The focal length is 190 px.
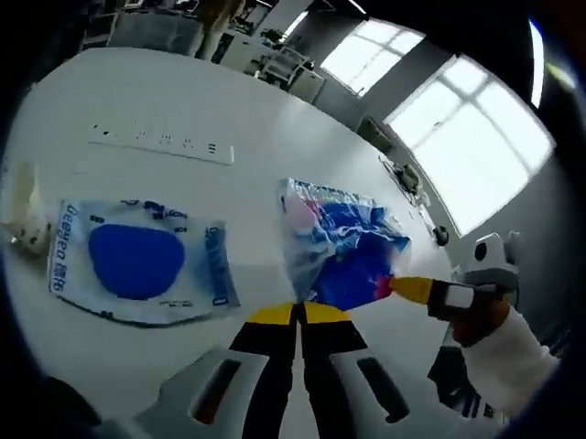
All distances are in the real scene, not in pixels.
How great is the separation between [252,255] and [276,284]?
4.8 cm

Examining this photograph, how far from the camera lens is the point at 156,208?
0.174 meters

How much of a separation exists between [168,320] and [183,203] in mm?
140

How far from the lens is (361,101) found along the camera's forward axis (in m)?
2.463

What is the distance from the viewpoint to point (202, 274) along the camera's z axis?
17.1 centimetres

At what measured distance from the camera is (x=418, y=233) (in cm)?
80.5

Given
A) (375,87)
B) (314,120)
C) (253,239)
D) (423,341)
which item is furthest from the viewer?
(375,87)

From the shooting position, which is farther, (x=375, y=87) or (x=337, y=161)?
(x=375, y=87)

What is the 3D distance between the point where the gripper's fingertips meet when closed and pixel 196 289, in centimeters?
10.5

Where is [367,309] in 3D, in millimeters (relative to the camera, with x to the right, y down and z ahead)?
(125, 168, 309)

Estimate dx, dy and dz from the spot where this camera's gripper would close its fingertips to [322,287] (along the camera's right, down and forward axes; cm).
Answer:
(2.1, 0.4, 1.9)

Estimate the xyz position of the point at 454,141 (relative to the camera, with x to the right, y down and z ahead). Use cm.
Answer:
(173.9, -85.0, 151.4)

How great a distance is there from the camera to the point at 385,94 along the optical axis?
2140 mm

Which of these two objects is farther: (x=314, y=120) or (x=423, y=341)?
(x=314, y=120)

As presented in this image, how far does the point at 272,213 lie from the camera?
0.964ft

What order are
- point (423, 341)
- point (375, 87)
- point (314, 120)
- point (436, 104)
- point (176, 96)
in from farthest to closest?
point (375, 87), point (436, 104), point (314, 120), point (423, 341), point (176, 96)

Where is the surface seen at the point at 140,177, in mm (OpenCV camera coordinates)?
(-200, -50, 181)

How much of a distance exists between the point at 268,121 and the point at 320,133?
0.246 m

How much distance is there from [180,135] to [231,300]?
268 millimetres

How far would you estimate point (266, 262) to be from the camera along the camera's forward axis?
242 millimetres

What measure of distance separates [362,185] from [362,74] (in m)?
3.091

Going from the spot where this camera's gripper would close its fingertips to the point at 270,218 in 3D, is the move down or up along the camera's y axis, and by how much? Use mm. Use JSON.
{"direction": "up", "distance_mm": 49}

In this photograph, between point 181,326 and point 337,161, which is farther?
point 337,161

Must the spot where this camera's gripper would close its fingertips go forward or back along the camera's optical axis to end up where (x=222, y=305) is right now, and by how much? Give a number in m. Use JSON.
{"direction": "forward", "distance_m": 0.035}

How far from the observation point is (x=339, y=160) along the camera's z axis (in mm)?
605

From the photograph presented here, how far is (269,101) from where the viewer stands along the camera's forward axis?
1.822 ft

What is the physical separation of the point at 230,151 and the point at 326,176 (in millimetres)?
254
